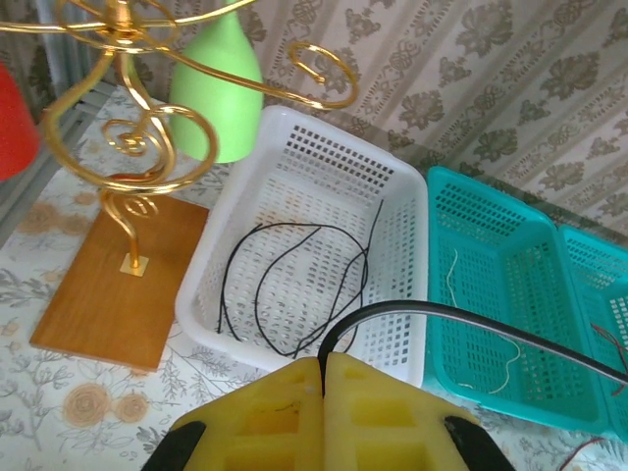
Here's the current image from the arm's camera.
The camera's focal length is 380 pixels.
Query: Guess how far the spot at [294, 118] is from the lens.
1: 53.7cm
2: 18.5cm
3: 31.5cm
4: 10.8cm
Result: 1: 53.7cm
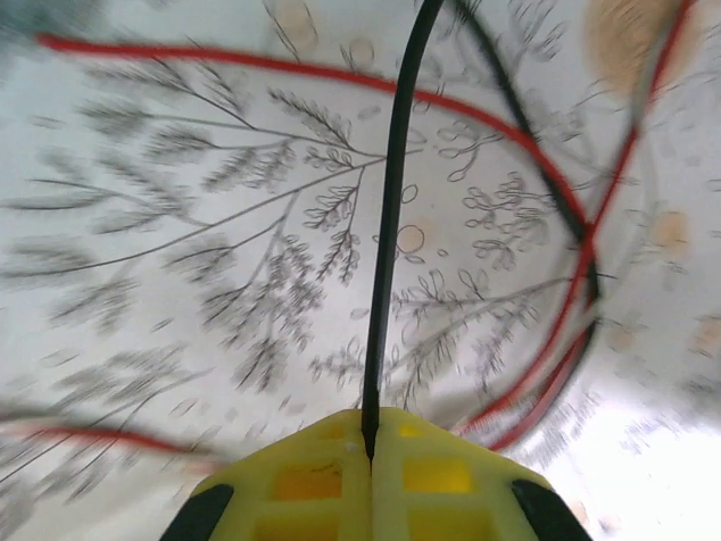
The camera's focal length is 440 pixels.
Query: Guess how far the spot at [428, 480] is from the lens.
1: 7.3cm
2: 3.8cm
Result: 1: 7.3cm
